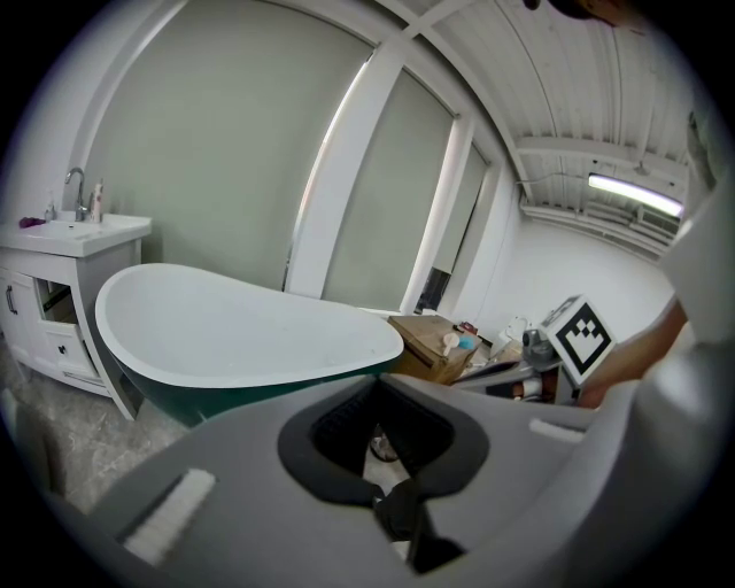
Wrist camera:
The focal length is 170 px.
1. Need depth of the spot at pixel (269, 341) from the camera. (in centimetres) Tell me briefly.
The spot at pixel (269, 341) lies at roughly 85.3 centimetres from the camera.
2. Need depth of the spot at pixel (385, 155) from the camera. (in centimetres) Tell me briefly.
The spot at pixel (385, 155) lies at roughly 102.4 centimetres from the camera.
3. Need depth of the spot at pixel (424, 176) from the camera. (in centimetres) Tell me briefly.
The spot at pixel (424, 176) lies at roughly 123.0 centimetres from the camera.
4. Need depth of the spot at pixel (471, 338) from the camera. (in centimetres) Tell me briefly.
The spot at pixel (471, 338) lies at roughly 113.5 centimetres from the camera.
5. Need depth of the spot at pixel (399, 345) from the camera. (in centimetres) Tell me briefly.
The spot at pixel (399, 345) lies at roughly 85.3 centimetres from the camera.
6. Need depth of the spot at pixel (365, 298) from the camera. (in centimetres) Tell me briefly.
The spot at pixel (365, 298) lies at roughly 137.2 centimetres from the camera.
